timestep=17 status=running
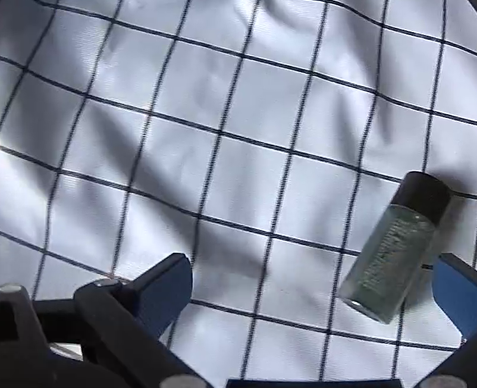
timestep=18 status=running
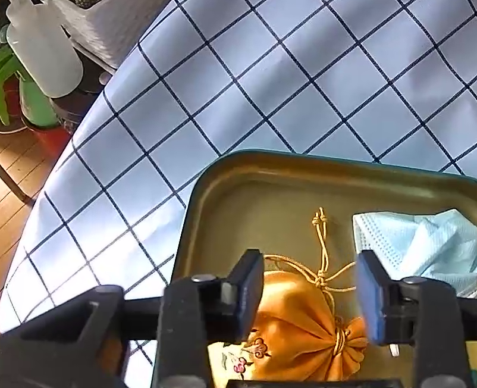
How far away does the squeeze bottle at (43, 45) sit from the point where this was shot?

44.4 centimetres

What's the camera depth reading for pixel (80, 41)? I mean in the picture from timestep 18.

46.7 centimetres

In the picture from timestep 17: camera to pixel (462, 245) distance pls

20.0 centimetres

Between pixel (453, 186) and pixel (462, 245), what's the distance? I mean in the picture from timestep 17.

3.1 centimetres

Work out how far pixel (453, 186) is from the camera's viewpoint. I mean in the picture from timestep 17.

20.7 centimetres

